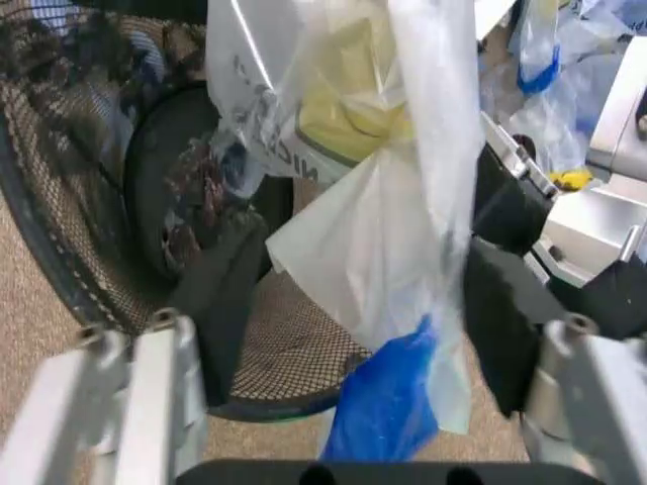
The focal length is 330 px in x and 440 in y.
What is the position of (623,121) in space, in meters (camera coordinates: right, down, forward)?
(0.136, -0.042, 0.147)

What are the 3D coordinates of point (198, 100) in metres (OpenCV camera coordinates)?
(-0.170, -0.150, 0.450)

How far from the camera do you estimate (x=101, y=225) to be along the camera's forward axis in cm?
38.5

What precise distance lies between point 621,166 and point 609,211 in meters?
0.02

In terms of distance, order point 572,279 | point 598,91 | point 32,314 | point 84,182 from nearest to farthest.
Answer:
1. point 572,279
2. point 32,314
3. point 84,182
4. point 598,91

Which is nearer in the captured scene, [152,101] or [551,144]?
[152,101]

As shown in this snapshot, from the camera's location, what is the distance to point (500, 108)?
2.271 ft

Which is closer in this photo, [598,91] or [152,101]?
[152,101]

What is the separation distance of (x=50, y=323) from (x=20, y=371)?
40 mm

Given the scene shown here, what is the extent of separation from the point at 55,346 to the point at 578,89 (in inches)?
33.68

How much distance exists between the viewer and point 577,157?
1.934 ft

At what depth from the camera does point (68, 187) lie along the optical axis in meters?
0.38

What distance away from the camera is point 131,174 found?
1.354ft

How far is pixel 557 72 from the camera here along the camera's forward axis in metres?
0.61

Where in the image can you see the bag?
[404, 232]

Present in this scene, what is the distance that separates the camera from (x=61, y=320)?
0.35 meters

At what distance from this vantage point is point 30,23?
39.5cm

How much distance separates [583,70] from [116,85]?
76.6 cm
